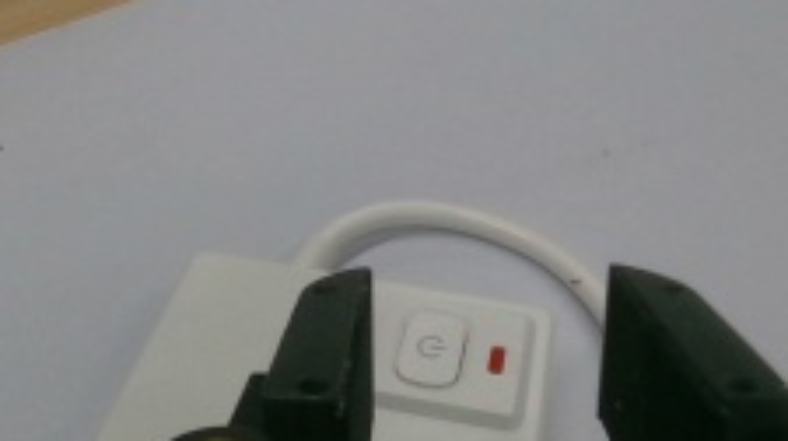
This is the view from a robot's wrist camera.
What's the grasp width for the power button? Tell me briefly. -> 0.013 m wide.
